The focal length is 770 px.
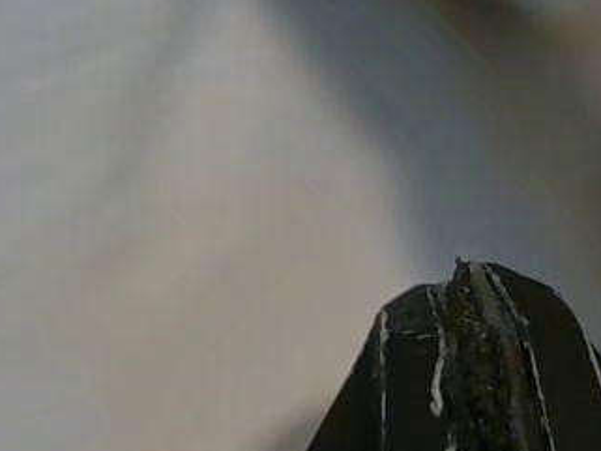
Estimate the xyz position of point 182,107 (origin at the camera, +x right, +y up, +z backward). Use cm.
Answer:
(-3.4, 3.4, -22.7)

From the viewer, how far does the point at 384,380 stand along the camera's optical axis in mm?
72

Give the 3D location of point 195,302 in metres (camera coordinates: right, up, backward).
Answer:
(-0.025, -0.018, -0.185)

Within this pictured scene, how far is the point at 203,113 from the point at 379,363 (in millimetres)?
160

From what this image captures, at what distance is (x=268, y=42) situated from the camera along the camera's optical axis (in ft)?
0.77

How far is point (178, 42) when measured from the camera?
24.4 cm

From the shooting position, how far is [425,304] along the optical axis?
0.08 m

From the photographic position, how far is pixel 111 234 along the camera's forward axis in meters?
0.20

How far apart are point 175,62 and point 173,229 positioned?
6.5cm

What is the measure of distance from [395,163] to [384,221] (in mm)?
19

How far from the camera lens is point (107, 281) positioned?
194 mm

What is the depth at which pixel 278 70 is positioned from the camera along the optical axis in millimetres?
228

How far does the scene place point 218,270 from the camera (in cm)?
18.9

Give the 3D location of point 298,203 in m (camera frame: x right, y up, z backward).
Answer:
(0.000, 0.006, -0.197)

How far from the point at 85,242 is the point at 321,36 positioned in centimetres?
9.2

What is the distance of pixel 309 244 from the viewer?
7.44 inches

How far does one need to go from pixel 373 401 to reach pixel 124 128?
0.17m

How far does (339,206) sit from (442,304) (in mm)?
114
